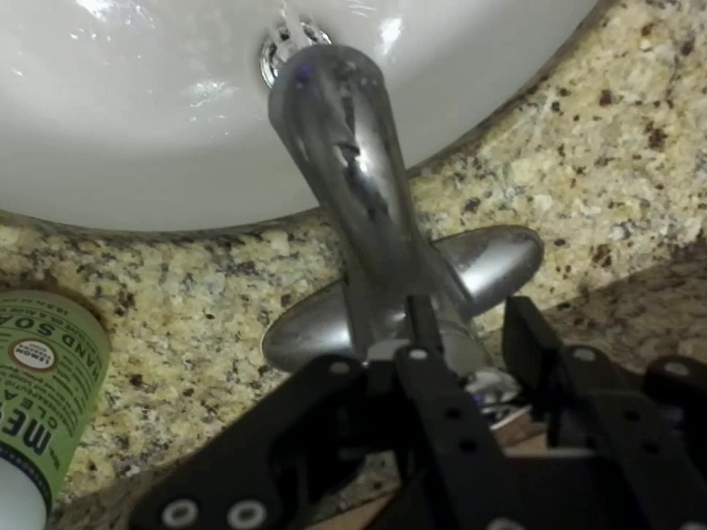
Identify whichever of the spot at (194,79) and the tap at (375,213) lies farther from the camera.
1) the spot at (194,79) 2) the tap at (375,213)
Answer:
1) the spot at (194,79)
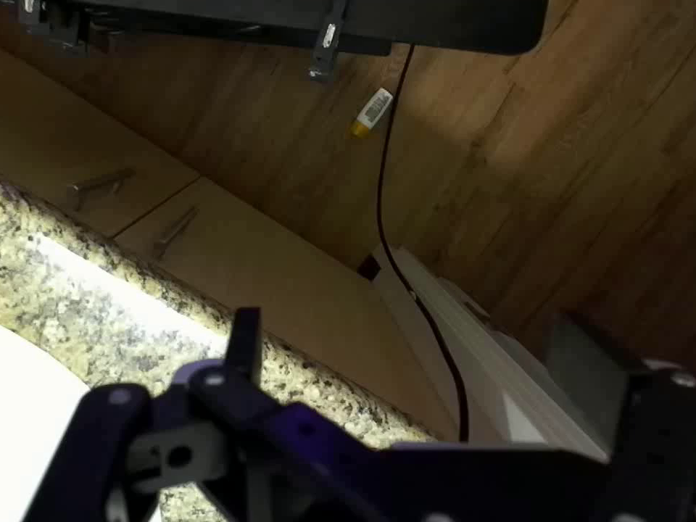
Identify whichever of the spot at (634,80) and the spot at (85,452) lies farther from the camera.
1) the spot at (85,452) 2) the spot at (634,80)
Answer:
2) the spot at (634,80)
